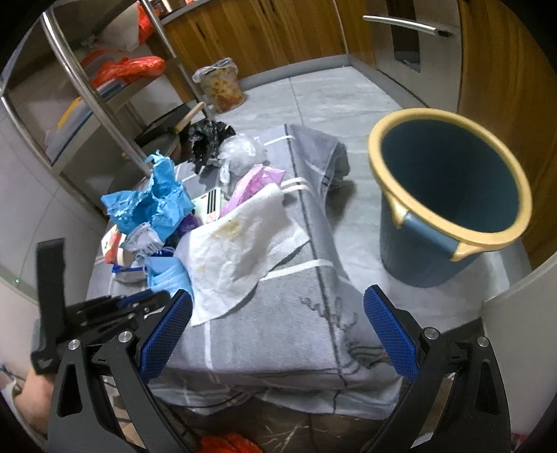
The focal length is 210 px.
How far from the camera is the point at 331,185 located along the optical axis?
547mm

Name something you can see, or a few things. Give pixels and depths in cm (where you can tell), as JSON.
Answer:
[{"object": "metal shelf rack", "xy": [87, 88]}, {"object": "small bin", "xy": [222, 83], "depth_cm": 97.4}, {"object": "oven", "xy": [403, 38]}, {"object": "black bag", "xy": [208, 138], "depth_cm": 31.7}]

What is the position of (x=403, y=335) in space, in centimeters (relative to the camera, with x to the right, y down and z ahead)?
(5.0, 4.2, 6.7)

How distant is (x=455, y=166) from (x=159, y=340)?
1.581ft

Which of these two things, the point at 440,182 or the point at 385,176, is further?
the point at 440,182

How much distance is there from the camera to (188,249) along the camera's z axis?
224mm

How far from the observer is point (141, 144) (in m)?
0.772

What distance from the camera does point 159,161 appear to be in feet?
0.804

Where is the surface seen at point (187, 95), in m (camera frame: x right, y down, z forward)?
(-0.667, -0.984, 1.241)

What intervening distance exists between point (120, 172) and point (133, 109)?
1.442ft

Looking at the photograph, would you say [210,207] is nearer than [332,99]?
Yes

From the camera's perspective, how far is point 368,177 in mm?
557

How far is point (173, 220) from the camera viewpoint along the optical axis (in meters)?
0.210

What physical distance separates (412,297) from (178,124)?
89.9 cm

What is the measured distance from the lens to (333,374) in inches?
7.11

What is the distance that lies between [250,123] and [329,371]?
1.023m

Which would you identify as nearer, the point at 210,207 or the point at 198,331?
the point at 198,331

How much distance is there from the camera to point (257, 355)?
0.187 m
